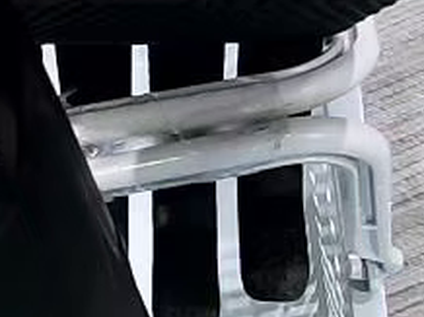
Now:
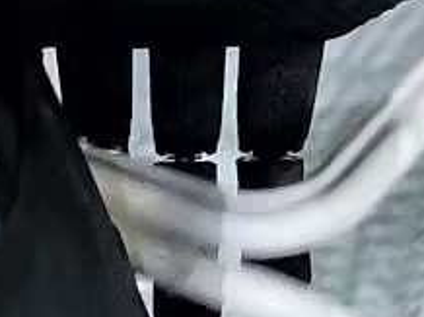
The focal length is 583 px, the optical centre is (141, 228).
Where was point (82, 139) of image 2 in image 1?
moved
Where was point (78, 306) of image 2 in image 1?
on the gripper
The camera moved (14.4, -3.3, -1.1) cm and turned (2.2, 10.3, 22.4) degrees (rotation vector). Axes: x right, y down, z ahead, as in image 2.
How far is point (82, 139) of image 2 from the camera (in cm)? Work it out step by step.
Same point in image 1: it moved, so can't triangulate
Depth ≈ 11.0 cm
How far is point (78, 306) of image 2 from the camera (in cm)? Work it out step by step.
Same point in image 1: it moves with the camera, so can't triangulate
Depth ≈ 6.7 cm
